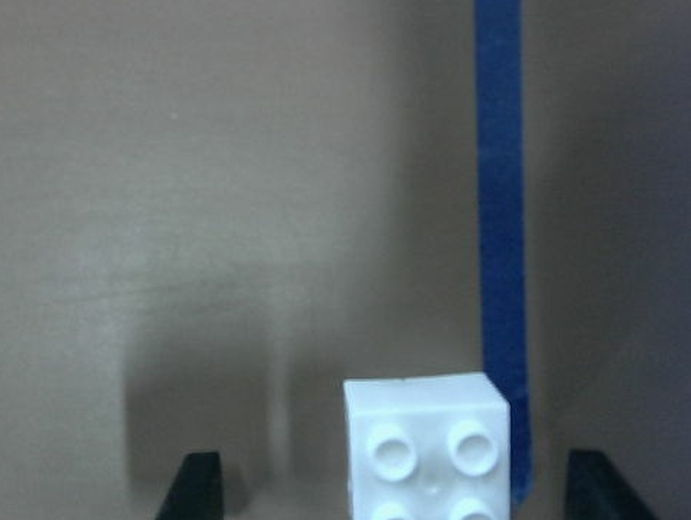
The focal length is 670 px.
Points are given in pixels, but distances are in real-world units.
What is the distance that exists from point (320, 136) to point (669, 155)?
82mm

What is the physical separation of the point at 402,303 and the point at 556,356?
0.130 feet

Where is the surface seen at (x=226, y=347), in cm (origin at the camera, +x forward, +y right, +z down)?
(16.4, -2.9, 2.1)

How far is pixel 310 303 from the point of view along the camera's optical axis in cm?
16.2

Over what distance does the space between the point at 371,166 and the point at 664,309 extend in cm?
7.8

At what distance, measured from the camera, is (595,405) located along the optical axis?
16.6 centimetres

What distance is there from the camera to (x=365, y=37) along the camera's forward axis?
0.153 meters

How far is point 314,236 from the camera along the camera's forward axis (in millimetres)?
160

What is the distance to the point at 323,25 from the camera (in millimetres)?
152

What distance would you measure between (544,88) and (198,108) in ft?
0.266

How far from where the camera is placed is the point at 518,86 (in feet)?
0.506

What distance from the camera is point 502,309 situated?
6.38 inches

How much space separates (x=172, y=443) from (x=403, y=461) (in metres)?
0.059

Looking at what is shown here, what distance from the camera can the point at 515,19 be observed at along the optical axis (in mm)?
152

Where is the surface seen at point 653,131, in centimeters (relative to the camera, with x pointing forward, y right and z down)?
(15.6, 7.2, -3.0)

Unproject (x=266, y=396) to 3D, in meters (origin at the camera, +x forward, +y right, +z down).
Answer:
(0.166, -0.019, 0.033)

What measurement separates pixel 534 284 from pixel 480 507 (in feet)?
0.171

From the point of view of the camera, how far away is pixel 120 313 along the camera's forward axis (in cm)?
16.2
